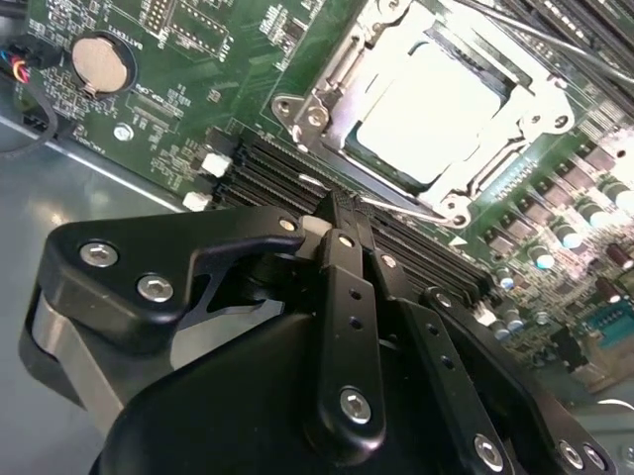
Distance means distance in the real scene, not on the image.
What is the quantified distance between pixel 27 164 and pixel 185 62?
0.073m

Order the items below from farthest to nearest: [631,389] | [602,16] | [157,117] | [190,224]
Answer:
1. [631,389]
2. [157,117]
3. [602,16]
4. [190,224]

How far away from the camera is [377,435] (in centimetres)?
6.0

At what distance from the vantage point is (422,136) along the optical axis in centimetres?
15.2

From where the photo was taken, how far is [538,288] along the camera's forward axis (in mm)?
203

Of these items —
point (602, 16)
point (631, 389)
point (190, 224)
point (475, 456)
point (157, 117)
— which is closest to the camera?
point (475, 456)

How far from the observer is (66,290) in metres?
0.065

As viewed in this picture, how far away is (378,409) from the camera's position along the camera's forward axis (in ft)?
0.211

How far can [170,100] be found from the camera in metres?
0.157

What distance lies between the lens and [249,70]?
0.149 metres

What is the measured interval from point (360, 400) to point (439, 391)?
0.019 meters

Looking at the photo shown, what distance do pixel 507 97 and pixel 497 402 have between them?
108mm

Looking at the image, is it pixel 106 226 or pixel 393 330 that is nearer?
pixel 106 226

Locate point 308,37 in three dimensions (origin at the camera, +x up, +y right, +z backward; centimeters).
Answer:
(7.2, -0.2, -14.1)

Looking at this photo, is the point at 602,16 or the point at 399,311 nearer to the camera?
the point at 399,311

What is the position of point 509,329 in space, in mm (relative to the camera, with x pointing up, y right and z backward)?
(-50, 104, -210)

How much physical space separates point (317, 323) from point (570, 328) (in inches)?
7.78

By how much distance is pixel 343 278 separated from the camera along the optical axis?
0.096m

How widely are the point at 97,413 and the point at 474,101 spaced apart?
0.480 ft

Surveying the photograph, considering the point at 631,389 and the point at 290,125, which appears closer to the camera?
the point at 290,125

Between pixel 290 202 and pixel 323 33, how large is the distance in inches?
2.79

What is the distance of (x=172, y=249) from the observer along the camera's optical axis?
0.081m

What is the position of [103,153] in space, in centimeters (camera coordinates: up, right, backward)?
(3.6, -9.3, -17.2)
